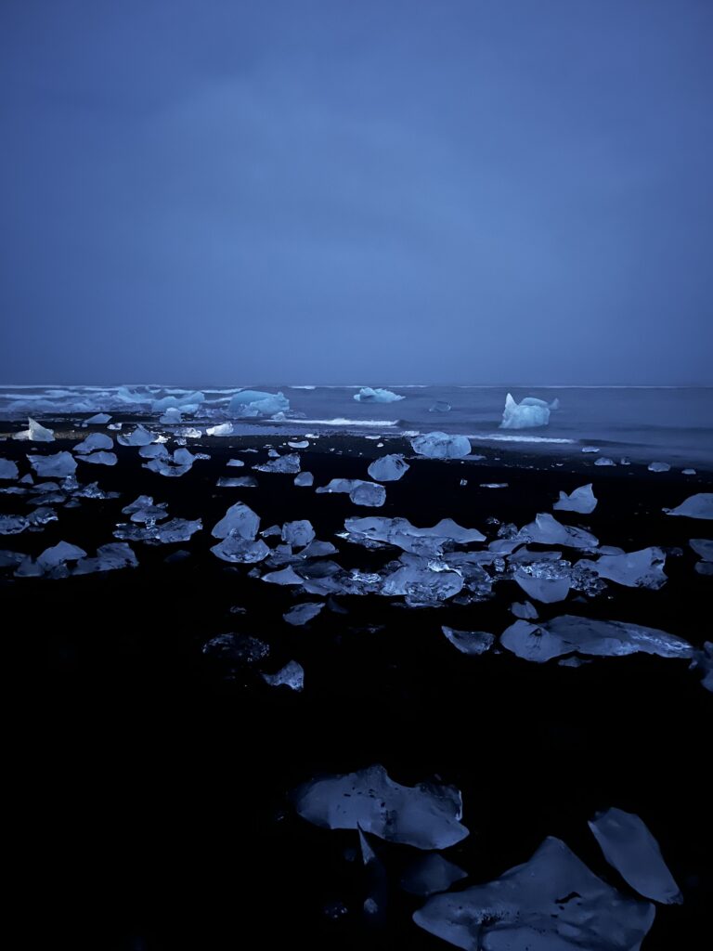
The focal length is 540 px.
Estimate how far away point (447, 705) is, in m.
2.206
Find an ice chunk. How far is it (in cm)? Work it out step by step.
Location: (589, 639)
Endpoints: (500, 637), (690, 644)
Apparent size = √((690 − 500)² + (644 − 637)²) = 190 px
Physical size ≈ 92.4 cm
Depth = focal length × physical size / apparent size = 540 × 92.4 / 190 = 262.6 cm
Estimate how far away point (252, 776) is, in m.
1.839
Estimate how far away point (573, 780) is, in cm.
185.3
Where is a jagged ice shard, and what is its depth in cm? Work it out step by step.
Location: (384, 807)
Endpoints: (294, 794), (468, 830)
Apparent size = √((468 − 294)² + (830 − 794)²) = 178 px
Physical size ≈ 57.2 cm
Depth = focal length × physical size / apparent size = 540 × 57.2 / 178 = 173.5 cm
